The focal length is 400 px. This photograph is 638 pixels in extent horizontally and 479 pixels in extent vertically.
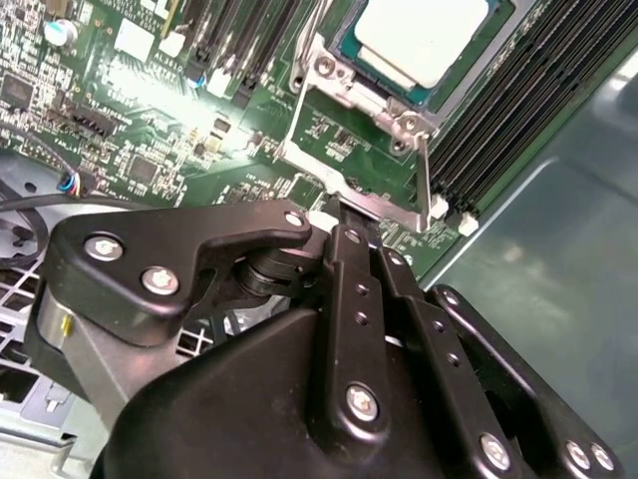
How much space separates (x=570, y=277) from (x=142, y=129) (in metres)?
0.194

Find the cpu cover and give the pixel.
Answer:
(389, 207)

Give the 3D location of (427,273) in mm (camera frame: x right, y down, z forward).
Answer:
(65, 22, 234)

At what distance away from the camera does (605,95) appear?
0.179 meters

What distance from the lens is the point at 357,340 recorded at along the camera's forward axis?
0.076 metres

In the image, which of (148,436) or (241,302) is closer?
(148,436)

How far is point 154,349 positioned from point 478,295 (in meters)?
0.165

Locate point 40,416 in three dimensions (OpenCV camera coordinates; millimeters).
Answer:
(-116, 75, 164)

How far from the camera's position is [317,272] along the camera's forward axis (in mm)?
116

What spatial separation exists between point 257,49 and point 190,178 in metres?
0.069

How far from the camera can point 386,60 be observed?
163 millimetres

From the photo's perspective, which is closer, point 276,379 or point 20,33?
point 276,379

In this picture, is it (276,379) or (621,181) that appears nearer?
(276,379)

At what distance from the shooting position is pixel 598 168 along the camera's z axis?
6.54 inches

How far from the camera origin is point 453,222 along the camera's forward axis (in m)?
0.195

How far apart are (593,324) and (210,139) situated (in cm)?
17.2

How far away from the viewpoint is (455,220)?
195 millimetres

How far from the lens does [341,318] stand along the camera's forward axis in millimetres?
80
